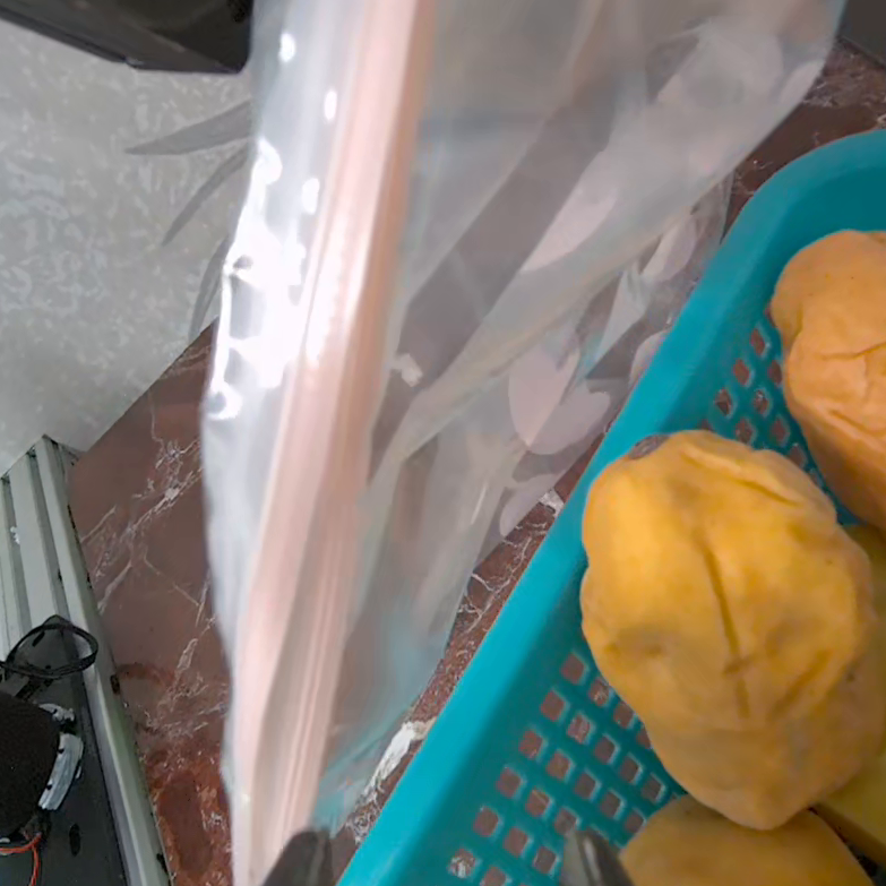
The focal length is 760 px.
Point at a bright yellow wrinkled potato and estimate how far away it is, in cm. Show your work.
Location: (724, 600)
Endpoints: (620, 695), (852, 540)
Size in pixels = √((852 - 620)² + (695 - 540)²) = 279 px
Actual size ≈ 5.8 cm
Distance = focal length × actual size / size in pixels = 760 × 5.8 / 279 = 15.8 cm
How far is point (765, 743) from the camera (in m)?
0.161
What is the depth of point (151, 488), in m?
0.525
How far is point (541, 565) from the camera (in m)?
0.201
